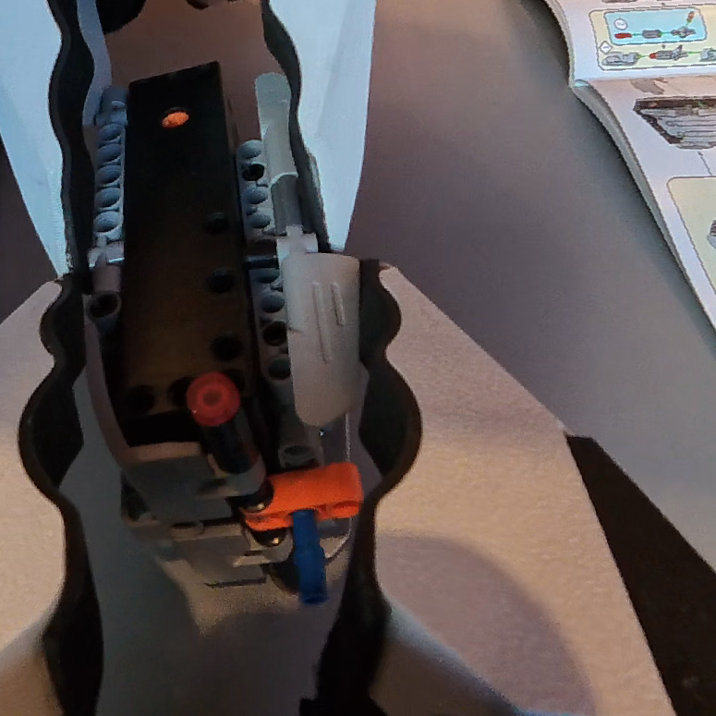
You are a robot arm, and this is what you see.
Based on this photo, what's the distance between the orange connector @ <311, 496> and the blue pin @ <311, 559>?
-> 0.4 inches
Based on this photo, what's the distance between pixel <430, 512> and pixel <685, 600>?
-> 1.0 inches
Based on this photo, what's the distance between pixel <483, 210> and pixel <271, 697>?
1) 4.0 inches
2) 1.5 inches
3) 2.5 inches
4) 6.5 inches
-> 4)
